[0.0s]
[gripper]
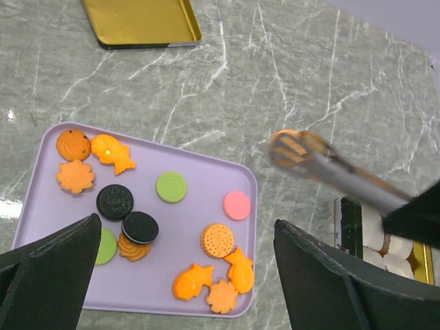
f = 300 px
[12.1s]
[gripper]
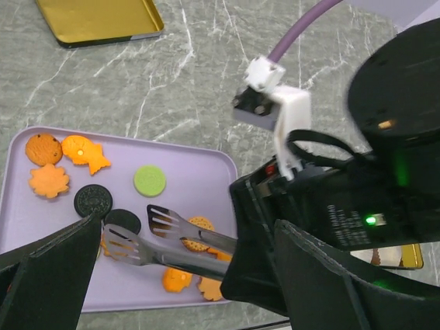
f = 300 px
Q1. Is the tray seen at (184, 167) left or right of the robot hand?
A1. Looks like left.

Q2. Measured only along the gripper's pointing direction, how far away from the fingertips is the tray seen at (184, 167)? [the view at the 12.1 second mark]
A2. Something like 0.228 m.

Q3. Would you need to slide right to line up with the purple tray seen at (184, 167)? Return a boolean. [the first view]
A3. false

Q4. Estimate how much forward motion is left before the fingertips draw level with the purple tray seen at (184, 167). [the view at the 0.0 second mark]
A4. The purple tray seen at (184, 167): 0.224 m.

